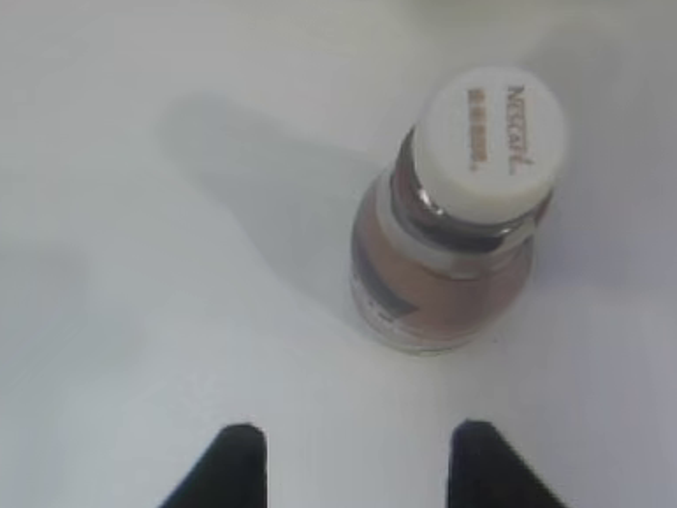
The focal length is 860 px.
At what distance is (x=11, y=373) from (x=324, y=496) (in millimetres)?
129

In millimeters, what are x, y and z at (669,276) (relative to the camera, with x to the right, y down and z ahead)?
(129, 9, 339)

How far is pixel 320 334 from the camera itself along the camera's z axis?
335 millimetres

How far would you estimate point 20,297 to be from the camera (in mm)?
340

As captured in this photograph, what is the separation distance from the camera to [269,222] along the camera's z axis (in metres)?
0.346

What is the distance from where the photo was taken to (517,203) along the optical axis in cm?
18.1

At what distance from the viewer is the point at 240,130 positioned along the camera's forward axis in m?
0.356

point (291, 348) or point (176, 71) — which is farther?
point (176, 71)

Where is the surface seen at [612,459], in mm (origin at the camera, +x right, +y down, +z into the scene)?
(102, 77, 323)

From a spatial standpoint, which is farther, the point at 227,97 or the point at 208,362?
the point at 227,97

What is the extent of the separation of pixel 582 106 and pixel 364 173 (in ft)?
0.309

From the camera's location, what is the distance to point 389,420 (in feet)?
1.074

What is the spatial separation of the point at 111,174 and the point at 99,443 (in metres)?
0.107

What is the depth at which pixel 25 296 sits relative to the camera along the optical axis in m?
0.340

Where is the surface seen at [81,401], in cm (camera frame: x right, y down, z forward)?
(-9.8, 5.6, 33.0)

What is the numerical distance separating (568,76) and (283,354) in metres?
0.164

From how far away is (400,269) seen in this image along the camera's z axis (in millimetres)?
239

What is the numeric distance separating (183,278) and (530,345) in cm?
13.8

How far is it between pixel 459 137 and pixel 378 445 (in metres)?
0.176

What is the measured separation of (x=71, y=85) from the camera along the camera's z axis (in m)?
0.361
